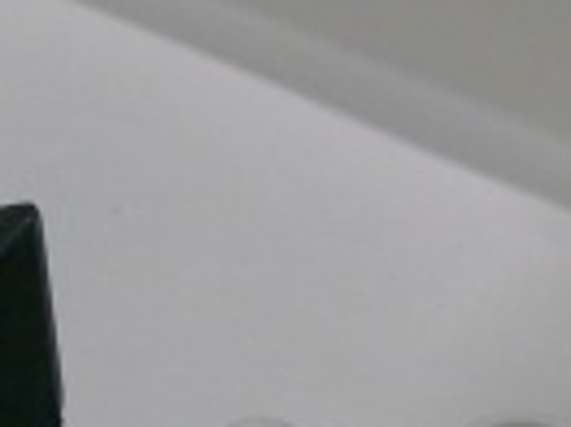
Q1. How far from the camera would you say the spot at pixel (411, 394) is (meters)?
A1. I'd say 0.189 meters.

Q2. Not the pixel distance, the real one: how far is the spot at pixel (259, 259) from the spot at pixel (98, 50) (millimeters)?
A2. ~95 millimeters

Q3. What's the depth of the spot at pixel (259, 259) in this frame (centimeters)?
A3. Depth: 21.5 centimeters.

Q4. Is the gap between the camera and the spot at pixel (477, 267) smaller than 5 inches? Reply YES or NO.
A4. NO.

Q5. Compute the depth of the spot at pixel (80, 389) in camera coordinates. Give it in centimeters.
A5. Around 18.5 centimeters.

